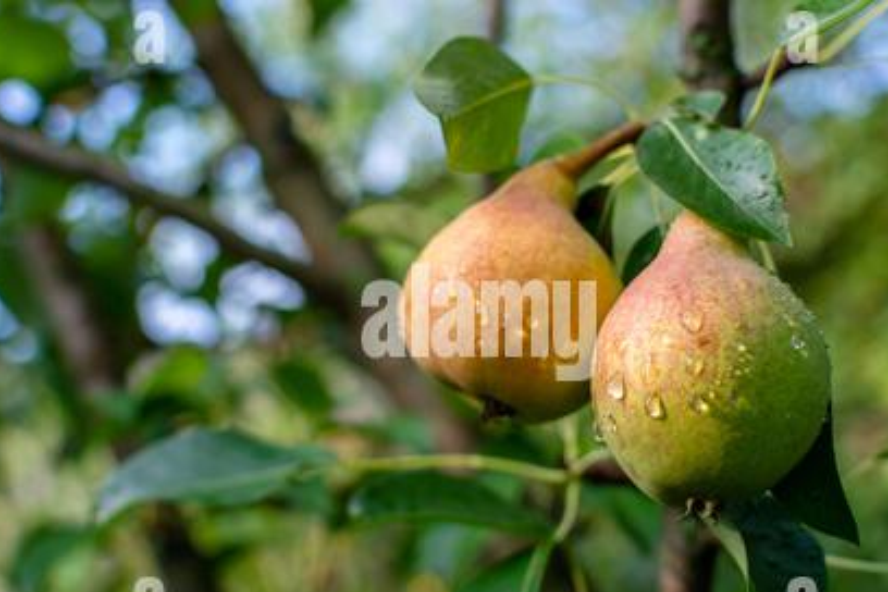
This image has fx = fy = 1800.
Measured in 3D, the distance from the ripe pear at pixel x=708, y=373 to the leaf with serrated edge at pixel x=717, y=175 is 7 centimetres.
The distance from the camera to the leaf with serrated edge at pixel x=717, y=175 is 49 centimetres.
The surface at x=462, y=329 and the surface at x=673, y=131 sit about 8 centimetres from each other.
The z-distance from the camera to the ripe pear at pixel x=708, y=373 is 45 centimetres.
